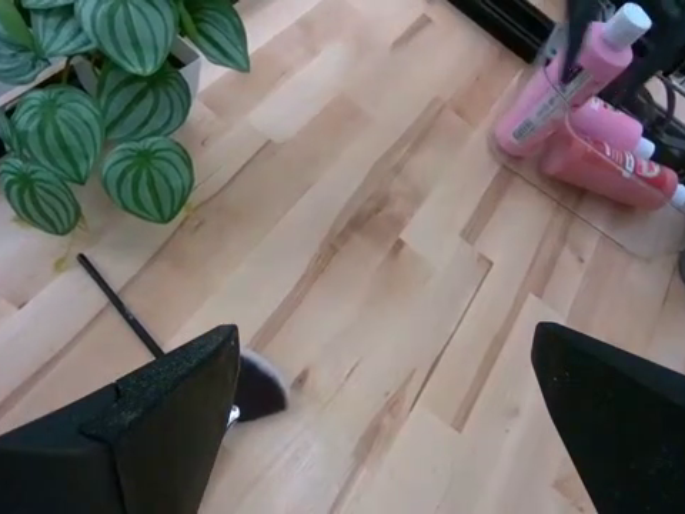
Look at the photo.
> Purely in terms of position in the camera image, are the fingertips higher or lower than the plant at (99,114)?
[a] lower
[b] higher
a
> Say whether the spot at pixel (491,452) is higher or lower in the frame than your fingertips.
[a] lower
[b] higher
a
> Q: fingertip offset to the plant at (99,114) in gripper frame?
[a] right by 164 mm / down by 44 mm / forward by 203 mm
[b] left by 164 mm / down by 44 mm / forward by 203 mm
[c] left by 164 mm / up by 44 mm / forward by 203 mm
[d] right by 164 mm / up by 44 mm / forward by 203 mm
c
